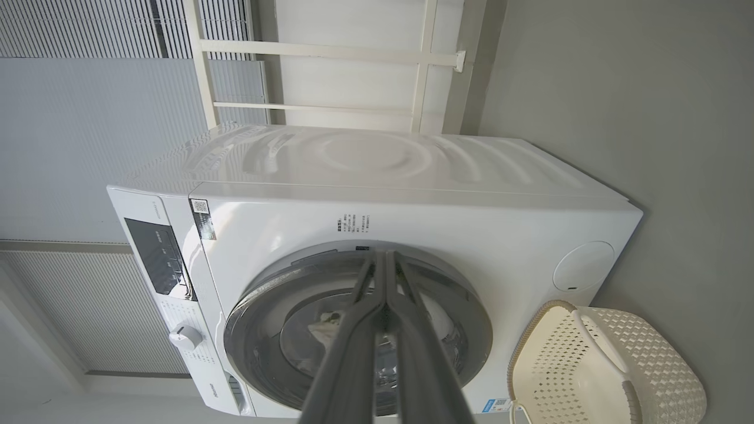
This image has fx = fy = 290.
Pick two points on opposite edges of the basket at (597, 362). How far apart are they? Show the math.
Real size: about 28.3 cm
Edge pixels: (511, 362), (684, 362)
Size in the image = 684 - 511 = 173 px
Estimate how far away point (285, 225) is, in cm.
40.4
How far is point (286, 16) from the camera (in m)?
0.96
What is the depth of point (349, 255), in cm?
39.0
